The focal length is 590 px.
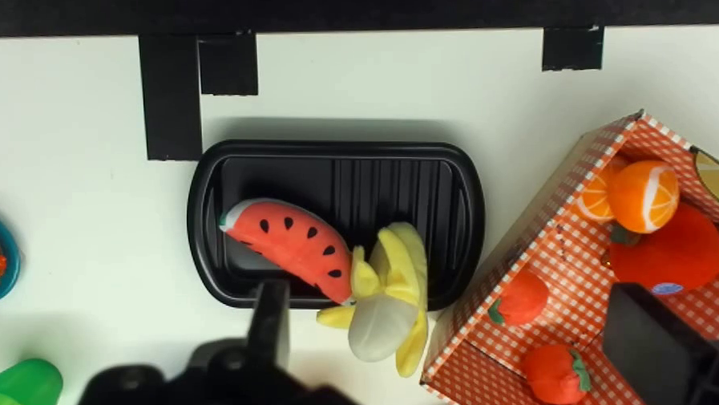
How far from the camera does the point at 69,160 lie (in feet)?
1.708

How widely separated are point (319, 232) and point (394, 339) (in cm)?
11.0

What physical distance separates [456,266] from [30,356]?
1.406ft

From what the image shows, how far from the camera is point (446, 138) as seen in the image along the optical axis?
522mm

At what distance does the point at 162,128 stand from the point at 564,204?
34.0 centimetres

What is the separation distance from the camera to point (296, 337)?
0.568 m

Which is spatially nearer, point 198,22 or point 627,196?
point 627,196

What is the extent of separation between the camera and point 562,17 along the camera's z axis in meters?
1.123

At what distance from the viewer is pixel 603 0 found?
1116mm

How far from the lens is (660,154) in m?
0.456

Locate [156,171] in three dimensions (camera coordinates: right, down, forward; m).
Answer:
(-0.183, -0.028, 0.524)

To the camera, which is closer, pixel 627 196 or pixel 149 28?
pixel 627 196

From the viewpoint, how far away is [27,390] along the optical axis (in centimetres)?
51.5

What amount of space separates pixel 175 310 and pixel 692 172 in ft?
1.495

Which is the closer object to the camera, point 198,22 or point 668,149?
point 668,149

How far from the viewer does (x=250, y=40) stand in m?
0.499

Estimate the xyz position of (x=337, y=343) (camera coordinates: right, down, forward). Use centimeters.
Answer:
(-2.2, 13.9, 57.0)

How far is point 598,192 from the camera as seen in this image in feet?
1.595

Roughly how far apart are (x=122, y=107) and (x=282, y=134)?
0.142 meters

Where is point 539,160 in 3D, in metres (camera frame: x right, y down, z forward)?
(0.158, -0.036, 0.529)

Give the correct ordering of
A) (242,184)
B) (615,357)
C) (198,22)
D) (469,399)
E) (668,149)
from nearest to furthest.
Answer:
(615,357), (668,149), (469,399), (242,184), (198,22)

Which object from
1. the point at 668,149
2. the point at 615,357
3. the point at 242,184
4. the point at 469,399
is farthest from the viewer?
the point at 242,184
